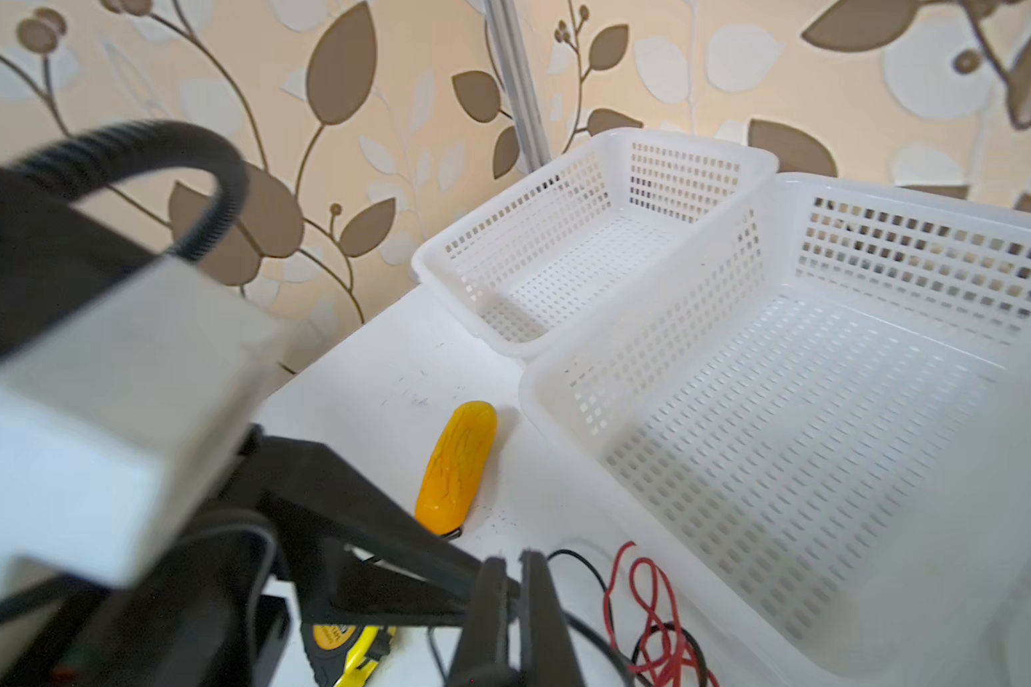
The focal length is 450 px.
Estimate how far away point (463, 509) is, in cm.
38.5
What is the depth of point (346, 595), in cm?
14.8
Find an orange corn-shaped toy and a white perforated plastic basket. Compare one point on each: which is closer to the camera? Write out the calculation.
Orange corn-shaped toy: at (453, 474), depth ≈ 39.0 cm
White perforated plastic basket: at (551, 246), depth ≈ 62.6 cm
Depths: 39.0 < 62.6
Closer to the camera: orange corn-shaped toy
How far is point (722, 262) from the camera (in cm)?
42.9
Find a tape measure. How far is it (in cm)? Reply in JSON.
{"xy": [346, 651], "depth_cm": 32.0}
